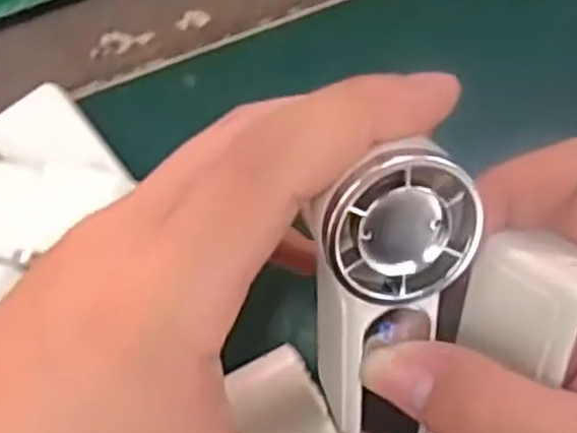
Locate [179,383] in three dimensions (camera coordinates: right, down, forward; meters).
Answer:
(-0.026, 0.040, 0.187)

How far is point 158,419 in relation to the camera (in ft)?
0.617

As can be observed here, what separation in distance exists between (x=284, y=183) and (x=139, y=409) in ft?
0.209

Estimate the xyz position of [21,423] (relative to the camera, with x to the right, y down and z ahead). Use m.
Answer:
(-0.063, 0.050, 0.190)

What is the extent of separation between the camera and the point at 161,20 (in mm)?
399

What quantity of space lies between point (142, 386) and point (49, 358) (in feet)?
0.077

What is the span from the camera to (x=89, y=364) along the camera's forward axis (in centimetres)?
18.7

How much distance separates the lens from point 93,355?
0.612ft

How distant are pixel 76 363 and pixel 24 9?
27.4 centimetres

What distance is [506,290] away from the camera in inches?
8.21

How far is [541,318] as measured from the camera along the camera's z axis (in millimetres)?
201

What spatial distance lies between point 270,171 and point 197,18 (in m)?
0.238

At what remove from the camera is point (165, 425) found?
18.9cm

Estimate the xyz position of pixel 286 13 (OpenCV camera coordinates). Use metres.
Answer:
(0.001, -0.096, 0.396)

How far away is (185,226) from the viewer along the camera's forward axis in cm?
18.6

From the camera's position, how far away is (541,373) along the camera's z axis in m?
0.205
